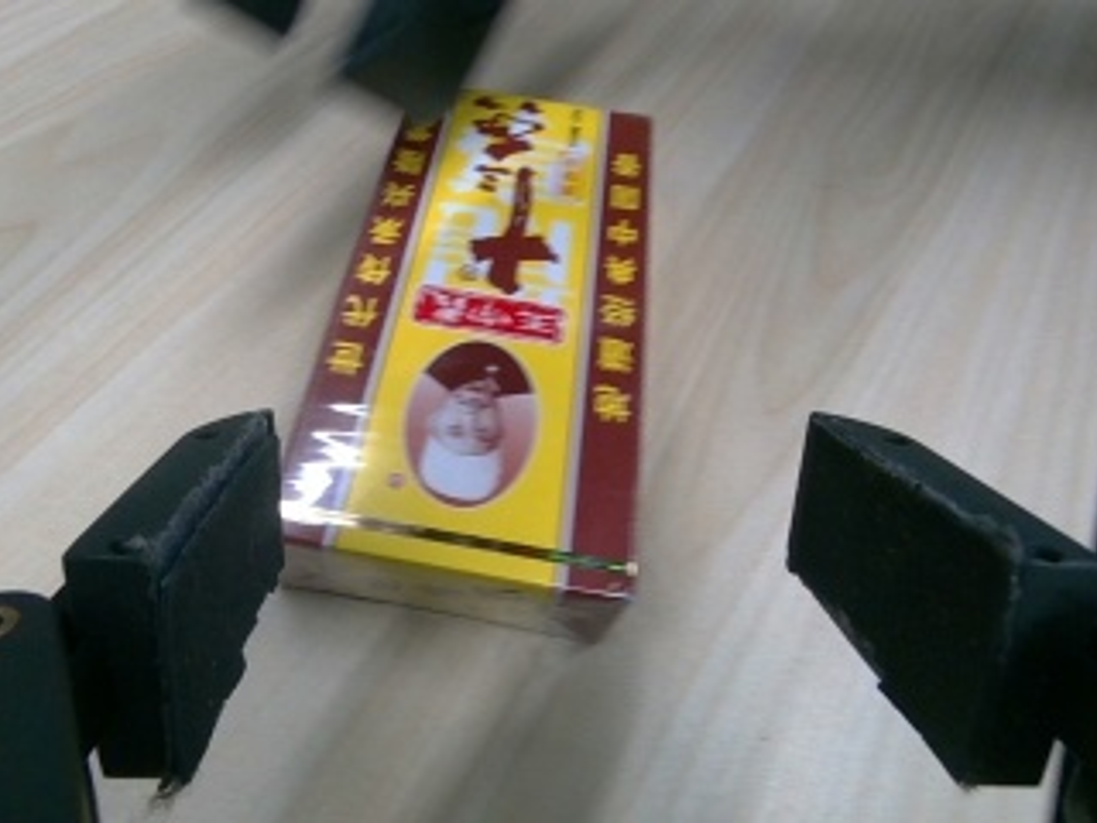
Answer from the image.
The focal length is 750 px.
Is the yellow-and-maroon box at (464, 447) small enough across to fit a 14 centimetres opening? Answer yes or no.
Yes.
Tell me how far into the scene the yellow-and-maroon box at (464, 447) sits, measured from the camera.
12.8 centimetres.
